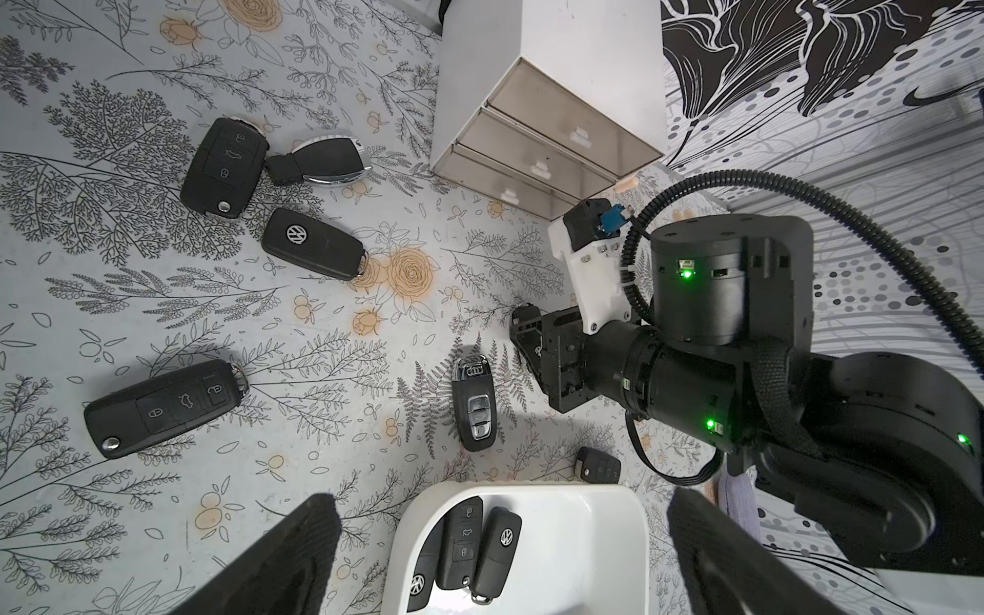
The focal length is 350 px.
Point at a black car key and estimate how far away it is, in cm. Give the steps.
Location: (148, 413)
Edges: (152, 378), (174, 435)
Size in the image = sqrt((174 - 152)^2 + (435 - 378)^2) = 61 px
True size ≈ 3.3 cm
Depth = focal length * true size / size in the image = 350 * 3.3 / 61 = 18.9 cm
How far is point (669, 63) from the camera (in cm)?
43.5
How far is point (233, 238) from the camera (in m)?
0.24
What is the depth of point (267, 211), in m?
0.25
